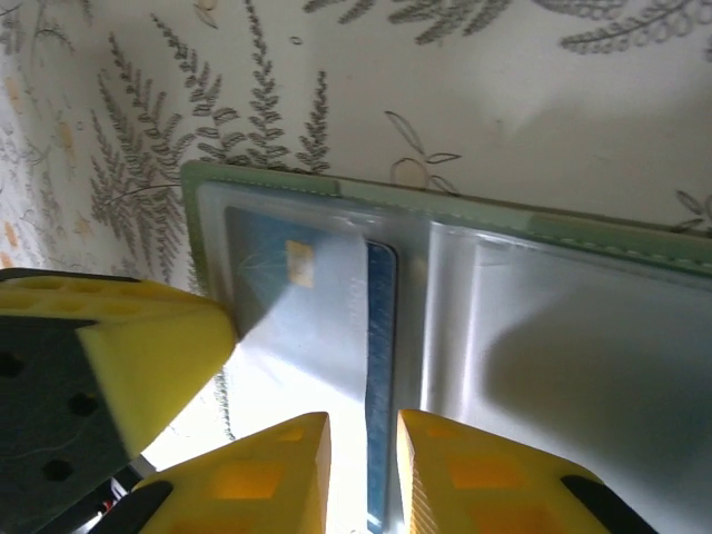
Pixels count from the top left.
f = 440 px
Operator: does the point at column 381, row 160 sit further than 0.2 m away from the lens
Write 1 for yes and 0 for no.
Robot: 0
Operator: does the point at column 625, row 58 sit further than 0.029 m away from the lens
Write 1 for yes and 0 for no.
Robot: 1
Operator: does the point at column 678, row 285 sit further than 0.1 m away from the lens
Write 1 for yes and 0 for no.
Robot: 0
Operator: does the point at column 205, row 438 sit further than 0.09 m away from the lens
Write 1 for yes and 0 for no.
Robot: 1
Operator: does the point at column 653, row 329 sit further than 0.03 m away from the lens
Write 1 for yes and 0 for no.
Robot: 1
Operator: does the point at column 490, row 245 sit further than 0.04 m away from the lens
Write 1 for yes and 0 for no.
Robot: 1
